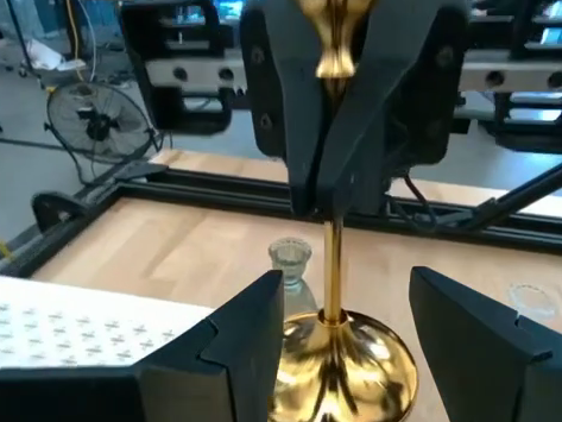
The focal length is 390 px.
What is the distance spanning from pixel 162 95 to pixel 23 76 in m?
4.826

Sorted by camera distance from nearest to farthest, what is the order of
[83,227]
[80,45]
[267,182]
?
[83,227] < [267,182] < [80,45]

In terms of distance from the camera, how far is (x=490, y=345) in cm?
6.4

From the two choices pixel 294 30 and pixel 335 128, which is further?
pixel 294 30

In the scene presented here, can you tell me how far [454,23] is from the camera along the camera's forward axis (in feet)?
0.363

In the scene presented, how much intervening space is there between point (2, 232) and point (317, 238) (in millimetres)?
1958

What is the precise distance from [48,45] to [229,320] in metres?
4.770

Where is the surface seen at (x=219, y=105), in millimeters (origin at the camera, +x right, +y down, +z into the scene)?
(-28, -49, 180)

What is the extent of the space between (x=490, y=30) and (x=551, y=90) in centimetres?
3.0

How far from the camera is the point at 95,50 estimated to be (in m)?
3.963

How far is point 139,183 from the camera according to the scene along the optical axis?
587 mm

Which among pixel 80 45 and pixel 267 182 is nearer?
pixel 267 182

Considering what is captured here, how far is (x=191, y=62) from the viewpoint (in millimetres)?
157

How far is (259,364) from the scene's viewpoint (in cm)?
7.6

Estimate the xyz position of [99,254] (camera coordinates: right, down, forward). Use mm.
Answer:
(-216, 53, 473)

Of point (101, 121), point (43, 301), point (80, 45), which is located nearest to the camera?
point (43, 301)

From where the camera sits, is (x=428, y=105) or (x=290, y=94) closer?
(x=290, y=94)

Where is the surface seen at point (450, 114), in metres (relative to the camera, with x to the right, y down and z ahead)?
(0.058, -0.033, 0.127)

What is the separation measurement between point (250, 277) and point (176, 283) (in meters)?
0.081

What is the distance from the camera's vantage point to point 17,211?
206.9 centimetres

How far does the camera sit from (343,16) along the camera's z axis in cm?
10.9

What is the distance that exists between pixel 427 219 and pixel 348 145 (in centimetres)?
47.0

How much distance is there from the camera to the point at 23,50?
12.852ft
